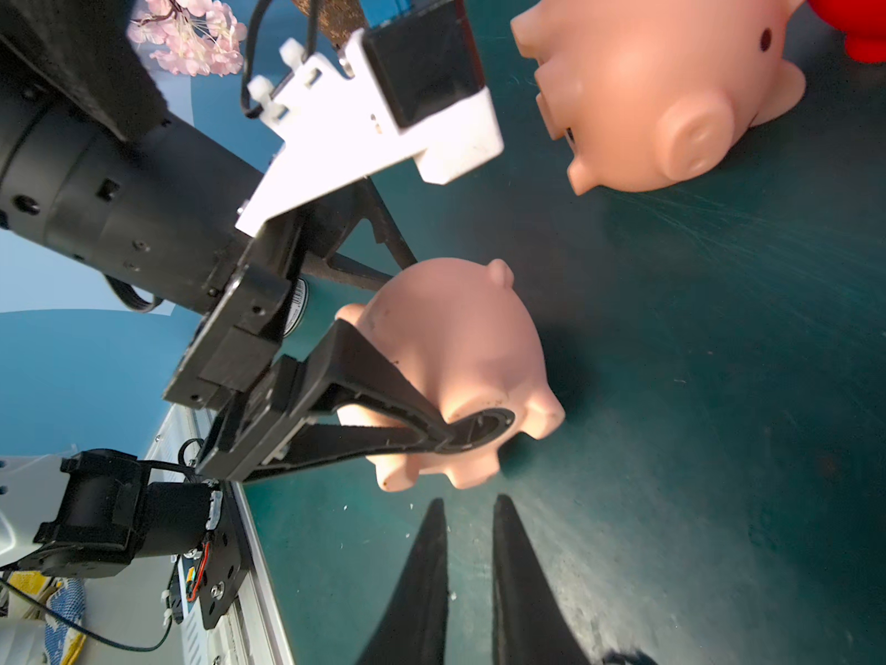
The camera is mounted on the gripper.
Checking: how far is the peach piggy bank at (x=447, y=322) from my camera right now? Answer in m. Digits only.
=> 0.168
Along the gripper's pointing direction, would the red piggy bank at (x=883, y=26) lie beyond a 0.2 meters advance?
=> no
In the gripper frame, what is the left/right and up/down move toward the red piggy bank at (x=883, y=26)? Answer in m.
=> right: 0.176, up: 0.118
The gripper needs to line up with the peach piggy bank at (x=447, y=322); what side-to-side move does that take? Answer in m.
=> left: 0.007
